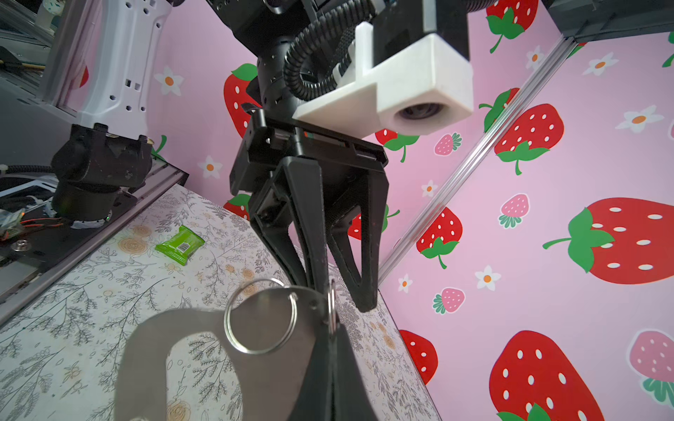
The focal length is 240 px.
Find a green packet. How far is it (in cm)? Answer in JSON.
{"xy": [186, 241], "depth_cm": 44.5}
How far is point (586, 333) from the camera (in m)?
0.433
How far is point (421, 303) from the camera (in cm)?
74.0
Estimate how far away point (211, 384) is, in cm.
30.0
